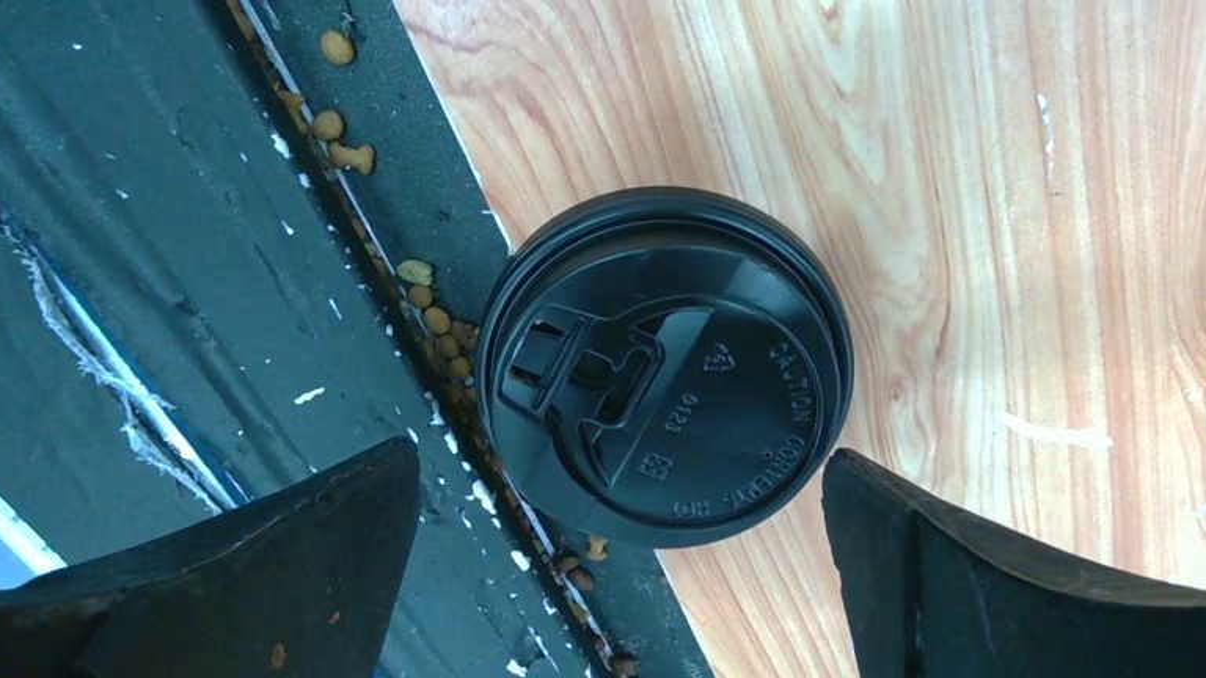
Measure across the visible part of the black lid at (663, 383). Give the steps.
True size: about 7.4 cm
Edges: (650, 544), (680, 189)
Size in pixels = sqrt((680 - 650)^2 + (544 - 189)^2) = 356 px
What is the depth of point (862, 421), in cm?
17.2
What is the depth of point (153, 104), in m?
0.138
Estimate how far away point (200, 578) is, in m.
0.077
